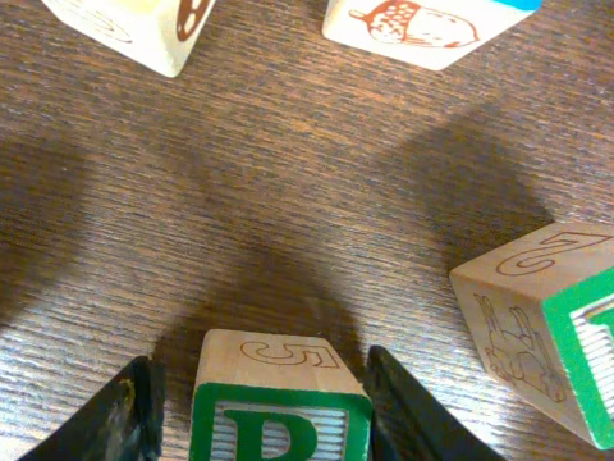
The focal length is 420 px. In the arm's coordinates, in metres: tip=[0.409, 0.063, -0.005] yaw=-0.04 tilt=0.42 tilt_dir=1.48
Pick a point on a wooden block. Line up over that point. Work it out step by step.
Wooden block: pixel (557, 295)
Where the gripper would land: (245, 378)
Gap right in the image ≈ 0.053 m
Gap up in the image ≈ 0.024 m
Image right, in the arm's axes = (cos(yaw), sin(yaw)) = (cos(-0.04), sin(-0.04)) = (0.999, -0.040)
Image up, in the arm's axes = (-sin(yaw), cos(yaw)) = (0.040, 0.999)
Move = gap right × image right + gap up × image up = 0.053 × (0.999, -0.040) + 0.024 × (0.040, 0.999) = (0.054, 0.022) m
New position = tip + move = (0.409, 0.063) + (0.054, 0.022) = (0.463, 0.085) m
Length of the move = √(0.054² + 0.022²) = 0.058 m
Lined up already (within 0.02 m)? 0.058 ≥ 0.02, so no
